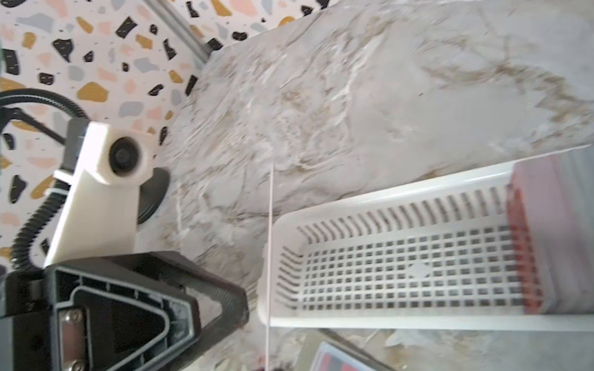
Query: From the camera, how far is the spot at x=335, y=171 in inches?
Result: 15.9 inches
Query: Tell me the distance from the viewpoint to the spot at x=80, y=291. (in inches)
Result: 6.0 inches
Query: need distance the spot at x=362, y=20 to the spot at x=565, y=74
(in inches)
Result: 11.4 inches
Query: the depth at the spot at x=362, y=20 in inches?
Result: 20.8 inches
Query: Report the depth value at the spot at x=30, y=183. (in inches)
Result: 24.7 inches
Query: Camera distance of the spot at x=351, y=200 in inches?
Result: 12.4 inches
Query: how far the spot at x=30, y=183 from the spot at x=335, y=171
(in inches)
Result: 23.9 inches
